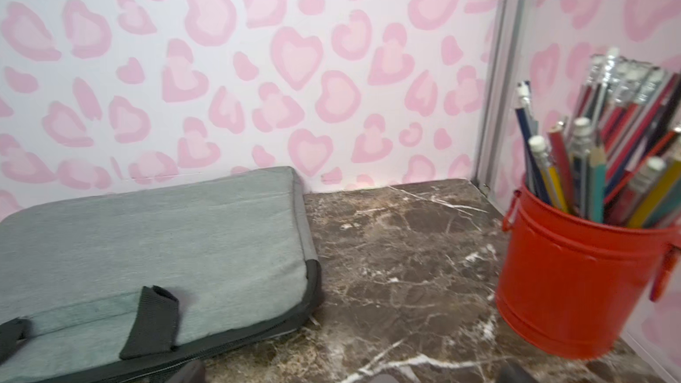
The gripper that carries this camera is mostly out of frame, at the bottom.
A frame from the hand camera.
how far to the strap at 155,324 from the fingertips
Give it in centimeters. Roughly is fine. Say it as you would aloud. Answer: twenty-one centimetres
